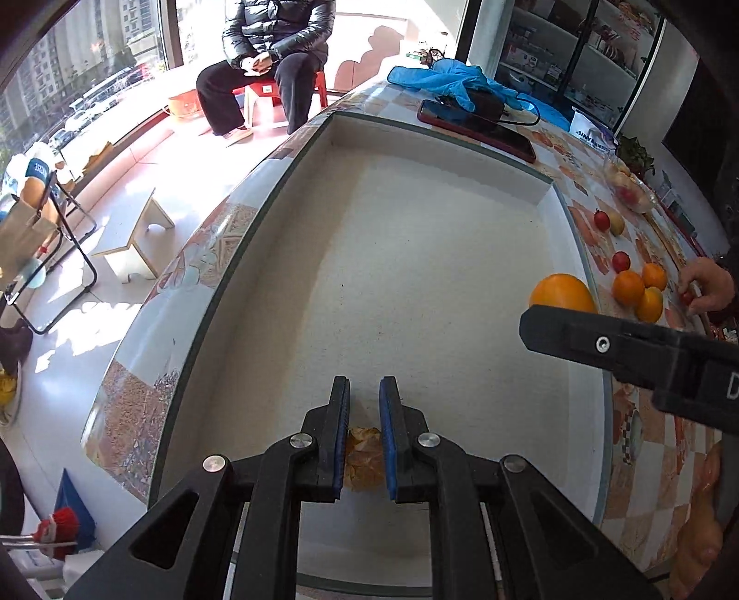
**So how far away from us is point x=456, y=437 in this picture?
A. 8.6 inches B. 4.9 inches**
B

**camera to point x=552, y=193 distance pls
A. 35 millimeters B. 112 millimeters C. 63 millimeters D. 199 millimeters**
D

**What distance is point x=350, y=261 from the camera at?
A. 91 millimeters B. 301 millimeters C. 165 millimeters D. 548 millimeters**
C

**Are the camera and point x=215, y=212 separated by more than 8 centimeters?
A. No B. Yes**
B

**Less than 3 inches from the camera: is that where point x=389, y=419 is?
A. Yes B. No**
B

